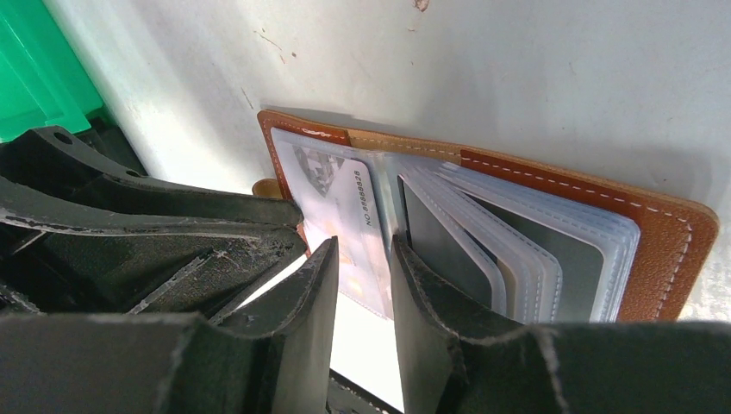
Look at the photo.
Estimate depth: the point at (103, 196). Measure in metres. approximately 0.162 metres
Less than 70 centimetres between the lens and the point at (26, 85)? yes
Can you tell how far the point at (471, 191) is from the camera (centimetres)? approximately 10.2 centimetres
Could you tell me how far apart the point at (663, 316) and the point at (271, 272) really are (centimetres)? approximately 13.0 centimetres
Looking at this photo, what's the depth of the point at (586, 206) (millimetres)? approximately 87 millimetres
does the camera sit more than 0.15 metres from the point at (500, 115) no
